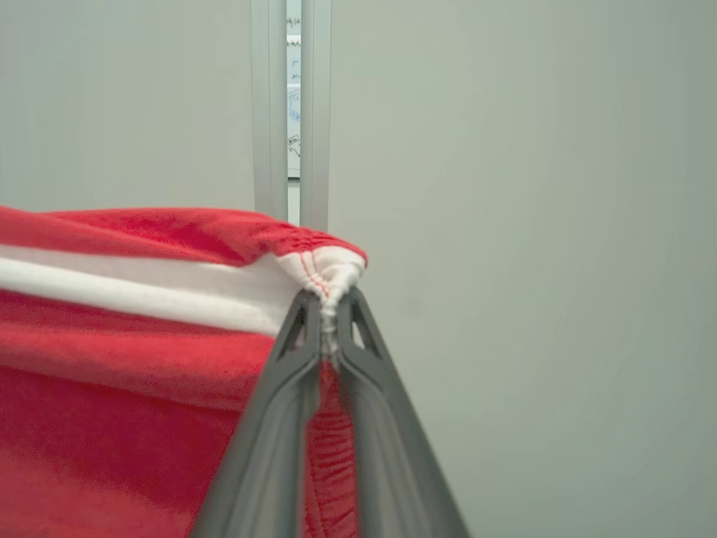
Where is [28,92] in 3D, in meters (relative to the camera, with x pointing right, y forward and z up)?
(-0.382, 0.419, 0.206)

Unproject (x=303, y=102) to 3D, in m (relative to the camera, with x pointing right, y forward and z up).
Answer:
(-0.060, 0.434, 0.181)

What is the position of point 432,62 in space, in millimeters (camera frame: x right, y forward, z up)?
(78, 435, 218)

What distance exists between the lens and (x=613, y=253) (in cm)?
48.3

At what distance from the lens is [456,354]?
499mm

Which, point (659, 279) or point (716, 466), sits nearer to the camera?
point (659, 279)

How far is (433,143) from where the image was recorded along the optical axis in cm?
45.4

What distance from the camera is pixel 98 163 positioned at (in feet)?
1.436

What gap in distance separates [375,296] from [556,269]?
20.6cm

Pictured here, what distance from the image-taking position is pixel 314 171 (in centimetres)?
45.2

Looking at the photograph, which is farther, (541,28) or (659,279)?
(659,279)

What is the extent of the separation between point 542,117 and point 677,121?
0.468 feet

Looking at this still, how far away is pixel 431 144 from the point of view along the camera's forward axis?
0.454 metres

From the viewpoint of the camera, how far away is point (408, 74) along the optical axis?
0.437 m

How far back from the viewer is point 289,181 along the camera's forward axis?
0.453m

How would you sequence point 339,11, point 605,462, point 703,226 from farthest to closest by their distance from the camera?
point 605,462, point 703,226, point 339,11

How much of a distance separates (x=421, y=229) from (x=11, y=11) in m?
0.534

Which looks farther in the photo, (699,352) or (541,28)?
(699,352)

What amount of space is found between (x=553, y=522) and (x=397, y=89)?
56.4 cm

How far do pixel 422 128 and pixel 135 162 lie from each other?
0.329 meters

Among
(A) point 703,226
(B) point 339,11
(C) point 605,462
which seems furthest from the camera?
(C) point 605,462

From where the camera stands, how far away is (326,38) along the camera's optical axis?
0.422 m

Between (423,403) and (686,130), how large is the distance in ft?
1.367
